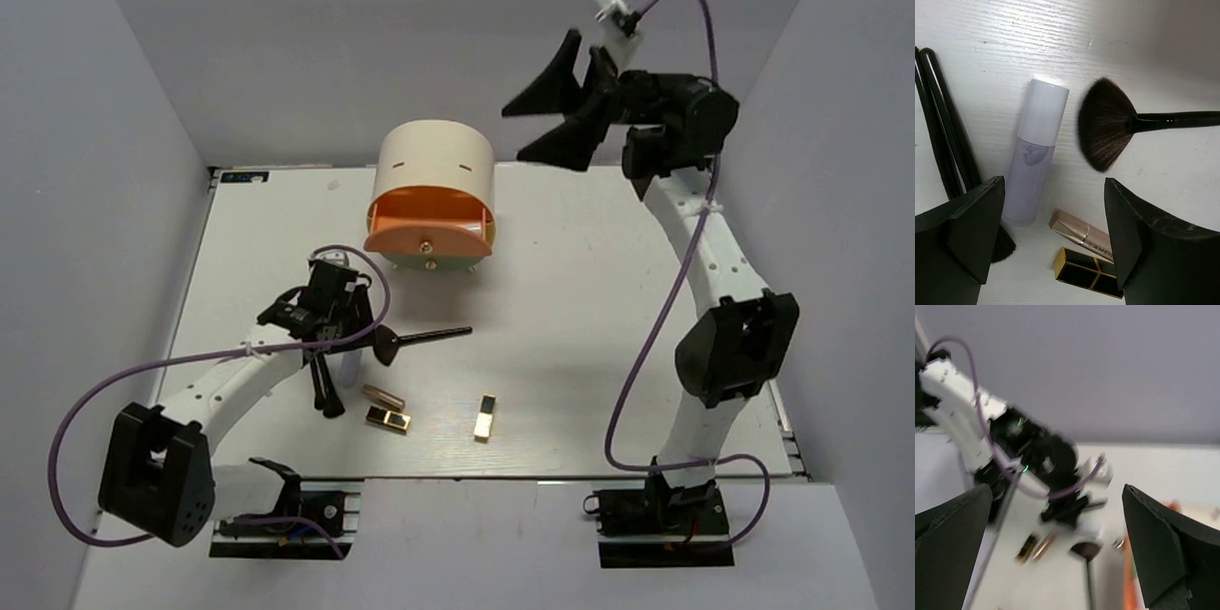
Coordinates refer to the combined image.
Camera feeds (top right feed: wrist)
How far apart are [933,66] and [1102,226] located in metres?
0.200

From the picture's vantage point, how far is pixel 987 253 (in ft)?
0.384

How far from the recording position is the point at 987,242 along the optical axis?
11.6cm

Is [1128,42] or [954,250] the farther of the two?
[1128,42]

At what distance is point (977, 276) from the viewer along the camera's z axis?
0.337 feet

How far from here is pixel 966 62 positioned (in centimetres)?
18.9

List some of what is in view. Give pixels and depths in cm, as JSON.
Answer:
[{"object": "pale tube", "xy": [1034, 153], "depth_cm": 18.9}]

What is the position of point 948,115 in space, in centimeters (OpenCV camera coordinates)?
(-9.2, -2.9, 19.1)

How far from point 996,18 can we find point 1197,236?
0.627 feet

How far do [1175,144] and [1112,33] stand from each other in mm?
113

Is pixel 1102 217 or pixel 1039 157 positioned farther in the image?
pixel 1102 217

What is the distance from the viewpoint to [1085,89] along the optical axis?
8.16 inches

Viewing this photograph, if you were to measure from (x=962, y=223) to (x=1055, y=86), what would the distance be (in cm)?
12.0

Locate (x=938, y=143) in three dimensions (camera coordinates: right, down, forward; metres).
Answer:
(-0.103, -0.007, 0.196)

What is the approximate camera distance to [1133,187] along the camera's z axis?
239mm

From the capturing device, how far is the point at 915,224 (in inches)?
2.95

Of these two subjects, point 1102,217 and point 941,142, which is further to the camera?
point 1102,217

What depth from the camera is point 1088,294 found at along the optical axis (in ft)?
0.880
